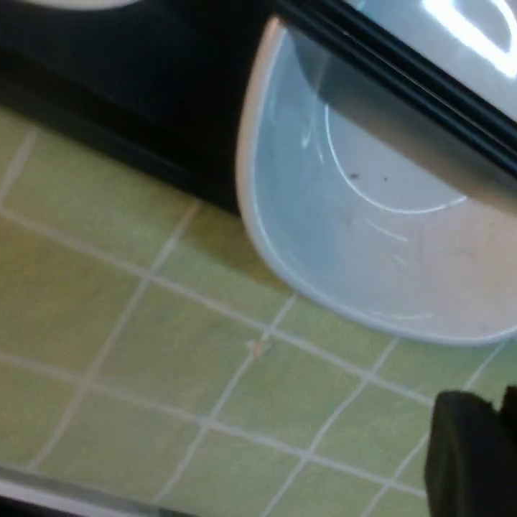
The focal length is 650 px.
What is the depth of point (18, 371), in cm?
19.3
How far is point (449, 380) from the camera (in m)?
0.25
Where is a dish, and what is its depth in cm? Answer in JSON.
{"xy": [393, 237], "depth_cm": 20.5}
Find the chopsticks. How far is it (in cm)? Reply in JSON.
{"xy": [472, 125], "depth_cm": 18.5}
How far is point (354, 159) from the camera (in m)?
0.20
